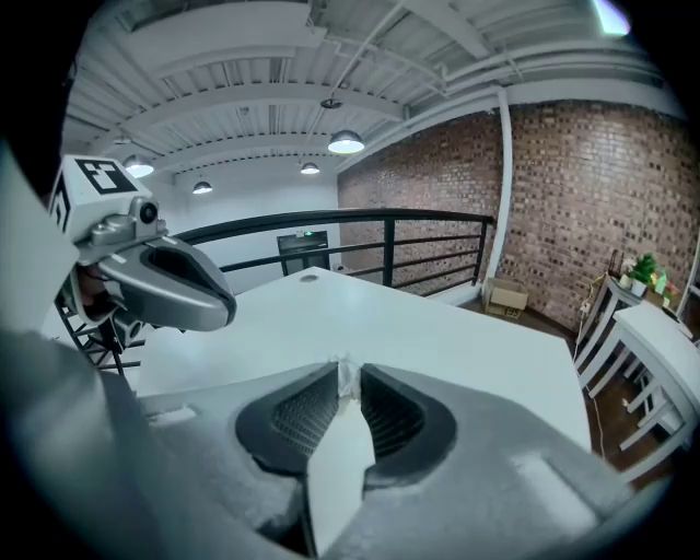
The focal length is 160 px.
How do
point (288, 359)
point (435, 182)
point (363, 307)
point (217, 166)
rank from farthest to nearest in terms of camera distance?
point (217, 166), point (435, 182), point (363, 307), point (288, 359)

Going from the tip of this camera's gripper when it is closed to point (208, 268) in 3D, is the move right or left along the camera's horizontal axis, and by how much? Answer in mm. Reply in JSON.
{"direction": "left", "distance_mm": 117}

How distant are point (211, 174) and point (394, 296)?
20.089 ft

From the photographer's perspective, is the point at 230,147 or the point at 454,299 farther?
the point at 230,147

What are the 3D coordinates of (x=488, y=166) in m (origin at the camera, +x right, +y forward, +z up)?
(1.624, 1.410, 1.389)

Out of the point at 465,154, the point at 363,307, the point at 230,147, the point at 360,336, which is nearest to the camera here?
the point at 360,336

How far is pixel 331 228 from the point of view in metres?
5.892

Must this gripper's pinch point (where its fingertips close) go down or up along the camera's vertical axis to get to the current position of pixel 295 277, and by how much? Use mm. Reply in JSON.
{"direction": "up", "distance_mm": 73}

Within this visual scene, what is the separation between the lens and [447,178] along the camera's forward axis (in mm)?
1959

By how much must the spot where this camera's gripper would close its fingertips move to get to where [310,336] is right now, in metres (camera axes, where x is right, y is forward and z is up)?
(-0.071, 0.187, -0.045)

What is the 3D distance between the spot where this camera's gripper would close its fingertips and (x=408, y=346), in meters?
0.189

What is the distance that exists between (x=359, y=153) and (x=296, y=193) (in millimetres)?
2332

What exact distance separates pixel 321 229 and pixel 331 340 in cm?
587.7

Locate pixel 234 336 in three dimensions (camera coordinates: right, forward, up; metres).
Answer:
(-0.238, 0.287, -0.108)

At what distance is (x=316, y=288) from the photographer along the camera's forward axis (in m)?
0.479

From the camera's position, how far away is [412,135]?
2.195 meters

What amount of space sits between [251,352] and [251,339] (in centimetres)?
3.8

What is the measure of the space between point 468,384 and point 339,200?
20.055 ft

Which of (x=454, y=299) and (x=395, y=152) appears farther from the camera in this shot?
(x=395, y=152)

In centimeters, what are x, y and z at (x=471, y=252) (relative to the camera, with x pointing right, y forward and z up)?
(132.5, 159.8, 34.3)

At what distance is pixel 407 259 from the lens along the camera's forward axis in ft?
10.454

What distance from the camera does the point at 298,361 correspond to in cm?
23.9

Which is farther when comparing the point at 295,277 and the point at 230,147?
the point at 230,147

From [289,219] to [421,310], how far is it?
29.48 inches

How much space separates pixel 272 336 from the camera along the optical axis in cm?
29.3

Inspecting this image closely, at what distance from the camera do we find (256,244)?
477.0 cm

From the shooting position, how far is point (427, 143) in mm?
2033
